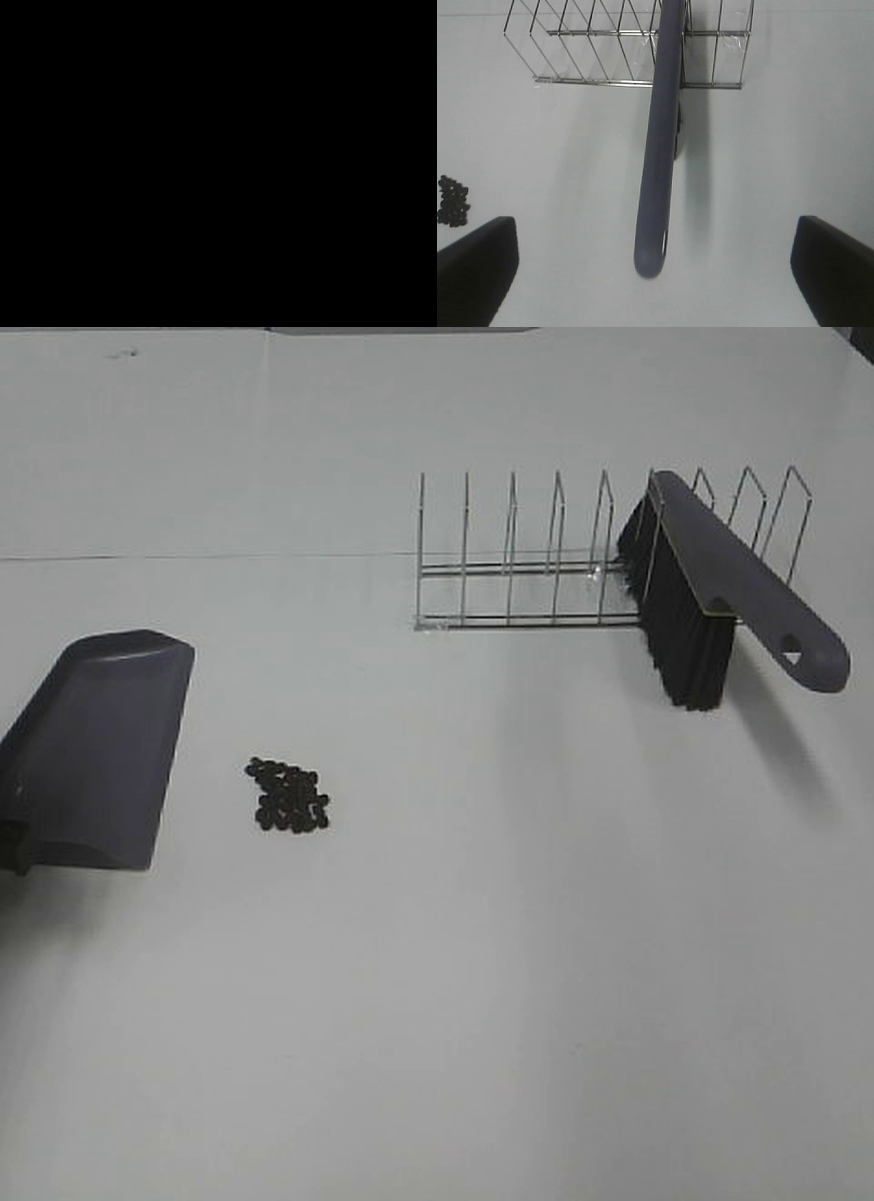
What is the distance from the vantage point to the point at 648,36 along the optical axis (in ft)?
1.609

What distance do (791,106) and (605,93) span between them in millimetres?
248

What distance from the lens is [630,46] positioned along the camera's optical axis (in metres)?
0.490

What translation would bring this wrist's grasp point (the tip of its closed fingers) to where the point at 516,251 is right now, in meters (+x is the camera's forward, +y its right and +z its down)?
(0.000, -0.049, 0.004)

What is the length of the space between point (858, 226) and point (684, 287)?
8.34 inches

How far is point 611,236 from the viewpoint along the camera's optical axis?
0.423 metres

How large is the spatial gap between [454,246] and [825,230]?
10.7 cm

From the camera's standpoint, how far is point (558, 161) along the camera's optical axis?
1.497ft

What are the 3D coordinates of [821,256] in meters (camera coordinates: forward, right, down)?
(0.103, 0.050, 0.031)

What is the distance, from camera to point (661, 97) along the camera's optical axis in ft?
1.014

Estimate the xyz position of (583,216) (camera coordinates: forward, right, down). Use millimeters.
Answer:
(433, -92, 82)

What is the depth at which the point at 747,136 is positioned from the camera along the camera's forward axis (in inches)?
17.18

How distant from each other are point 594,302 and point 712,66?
0.336 m

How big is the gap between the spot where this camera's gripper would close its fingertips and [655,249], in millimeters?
155

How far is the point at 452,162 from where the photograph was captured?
47.2cm

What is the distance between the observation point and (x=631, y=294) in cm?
40.4

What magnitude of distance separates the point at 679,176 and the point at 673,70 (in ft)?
0.509

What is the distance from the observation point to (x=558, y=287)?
0.415 metres

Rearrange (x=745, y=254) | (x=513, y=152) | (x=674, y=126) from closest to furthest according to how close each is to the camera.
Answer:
(x=674, y=126) < (x=745, y=254) < (x=513, y=152)

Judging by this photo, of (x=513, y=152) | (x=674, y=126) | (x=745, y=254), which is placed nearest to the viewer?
(x=674, y=126)

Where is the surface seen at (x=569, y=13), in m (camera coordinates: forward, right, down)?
(0.518, -0.130, -0.208)

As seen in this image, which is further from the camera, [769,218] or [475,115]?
[475,115]

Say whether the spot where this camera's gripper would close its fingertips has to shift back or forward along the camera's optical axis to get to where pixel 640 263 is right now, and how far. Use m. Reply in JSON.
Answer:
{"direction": "forward", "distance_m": 0.149}

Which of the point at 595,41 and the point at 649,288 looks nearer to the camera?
the point at 649,288

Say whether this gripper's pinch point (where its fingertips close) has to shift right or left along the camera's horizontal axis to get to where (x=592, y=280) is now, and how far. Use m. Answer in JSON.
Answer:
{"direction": "left", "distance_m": 0.076}

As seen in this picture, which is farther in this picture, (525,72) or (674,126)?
(525,72)
